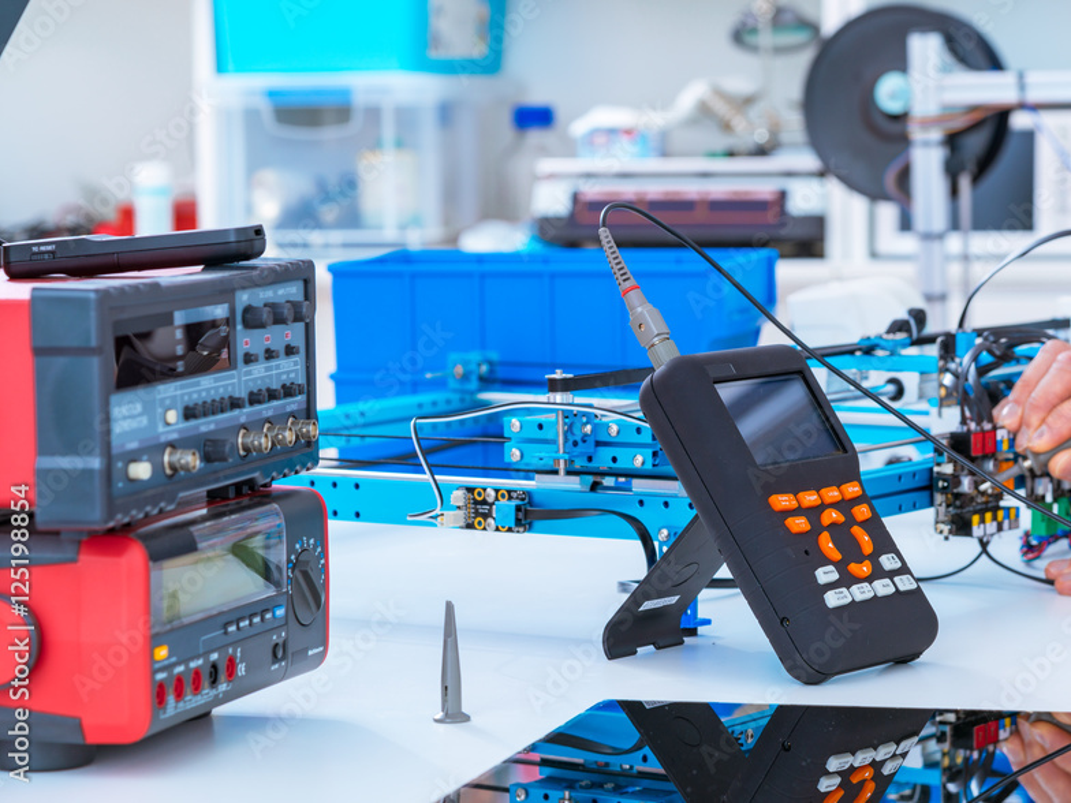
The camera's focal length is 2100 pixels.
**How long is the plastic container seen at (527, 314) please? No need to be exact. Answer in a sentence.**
A ruler laid along the plastic container seen at (527, 314) would read about 0.4 m.

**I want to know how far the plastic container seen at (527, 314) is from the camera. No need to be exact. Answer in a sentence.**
The z-distance from the camera to the plastic container seen at (527, 314) is 1.7 m.

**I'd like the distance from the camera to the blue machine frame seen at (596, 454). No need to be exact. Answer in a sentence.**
As far as I can tell, the blue machine frame seen at (596, 454) is 1.2 m from the camera.

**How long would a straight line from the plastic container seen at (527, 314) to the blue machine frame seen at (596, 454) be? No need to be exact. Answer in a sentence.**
A straight line from the plastic container seen at (527, 314) to the blue machine frame seen at (596, 454) would be 0.5 m long.

